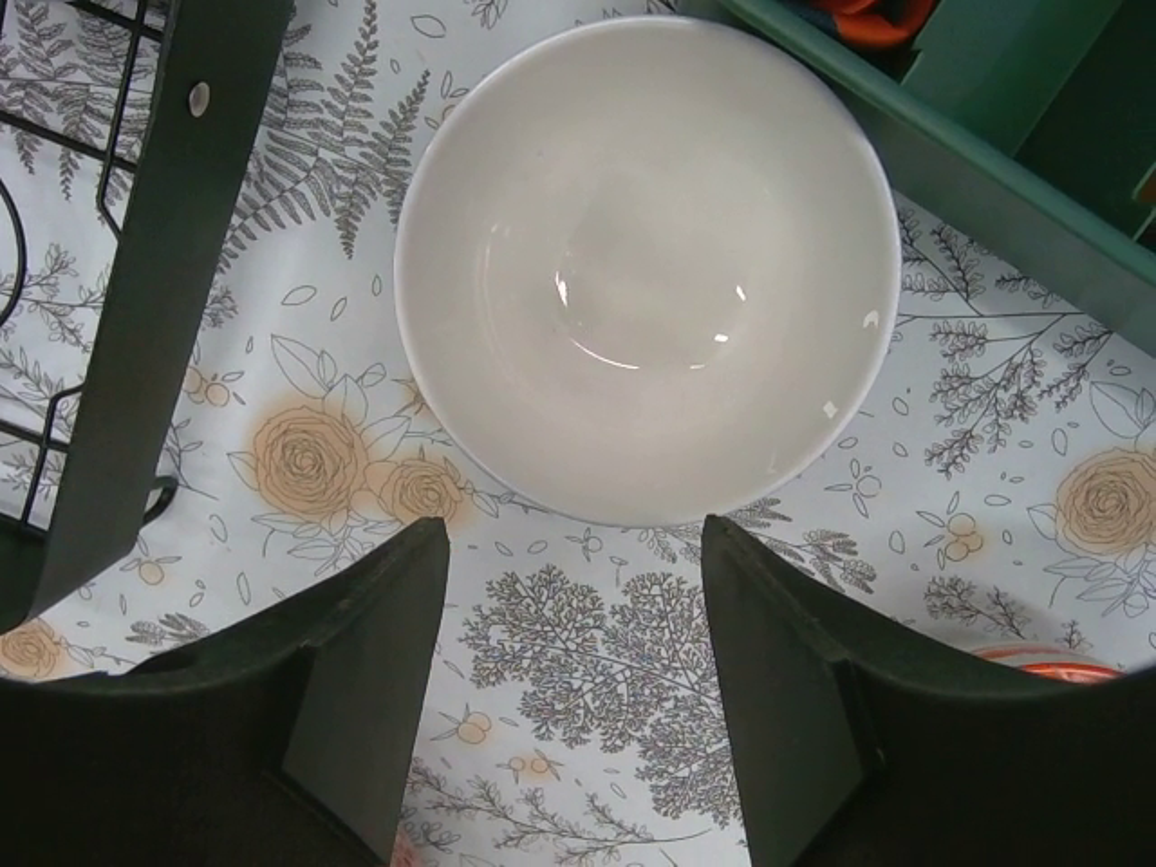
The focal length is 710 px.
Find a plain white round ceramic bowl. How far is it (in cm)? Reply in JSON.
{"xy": [647, 261], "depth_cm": 22.4}
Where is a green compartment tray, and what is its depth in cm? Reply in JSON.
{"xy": [1014, 118], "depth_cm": 20.7}
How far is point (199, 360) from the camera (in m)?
0.238
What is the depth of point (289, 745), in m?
0.070
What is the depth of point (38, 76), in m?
0.215
